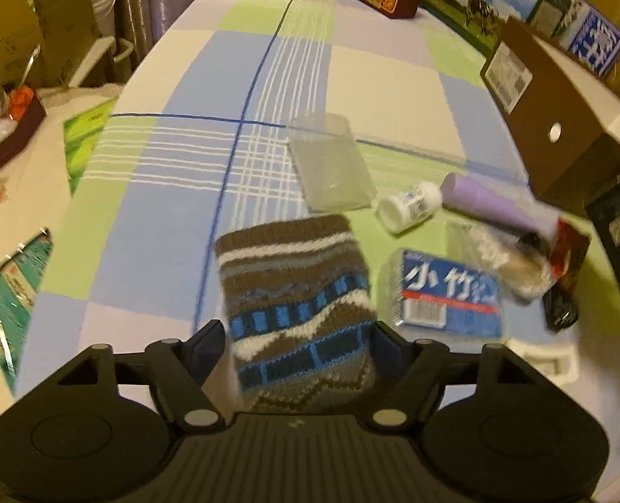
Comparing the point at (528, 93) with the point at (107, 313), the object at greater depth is the point at (528, 93).
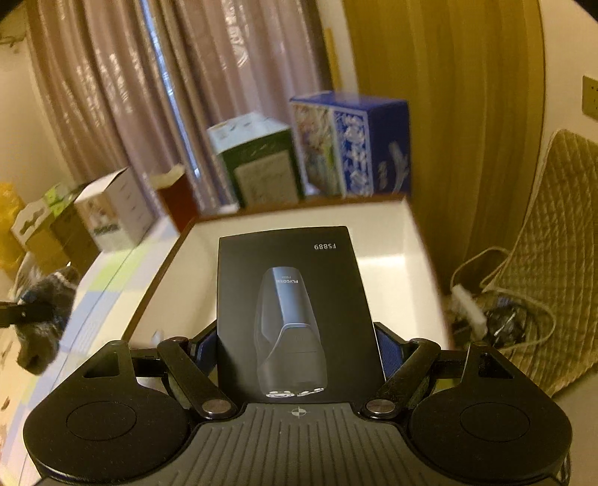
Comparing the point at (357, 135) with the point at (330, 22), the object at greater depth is the point at (330, 22).
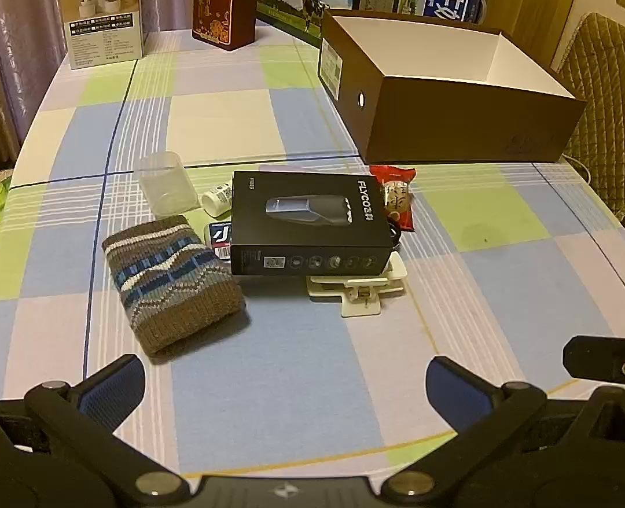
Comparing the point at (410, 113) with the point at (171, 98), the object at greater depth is the point at (171, 98).
